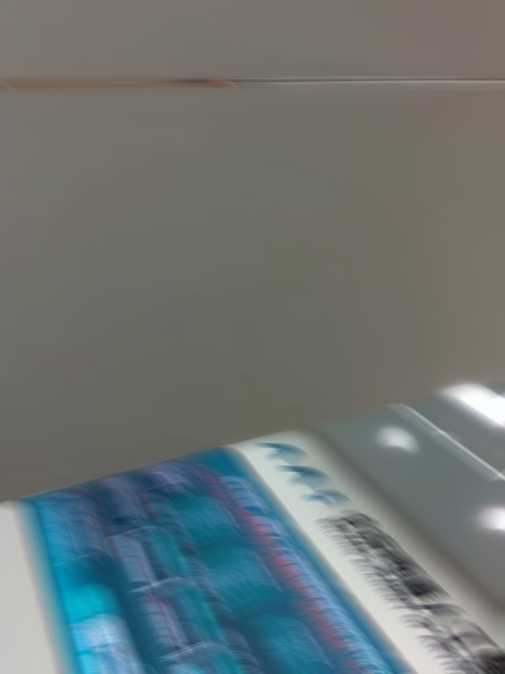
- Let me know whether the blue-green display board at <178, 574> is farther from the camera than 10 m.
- no
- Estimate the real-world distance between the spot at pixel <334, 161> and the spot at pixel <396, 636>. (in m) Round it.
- It's about 4.0 m.
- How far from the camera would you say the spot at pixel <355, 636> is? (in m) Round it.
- About 4.0 m.
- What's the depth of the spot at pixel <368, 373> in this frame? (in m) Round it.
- It's about 0.7 m away.
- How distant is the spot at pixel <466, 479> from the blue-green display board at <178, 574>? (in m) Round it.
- It comes to 2.1 m.
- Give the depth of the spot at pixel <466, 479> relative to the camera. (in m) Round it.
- It's roughly 4.4 m from the lens.
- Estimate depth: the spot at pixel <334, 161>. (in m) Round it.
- The spot at pixel <334, 161> sits about 0.6 m away.
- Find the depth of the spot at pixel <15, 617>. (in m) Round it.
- 3.9 m from the camera.
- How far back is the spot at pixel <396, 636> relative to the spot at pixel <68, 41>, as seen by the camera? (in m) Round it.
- It's 3.5 m deeper.
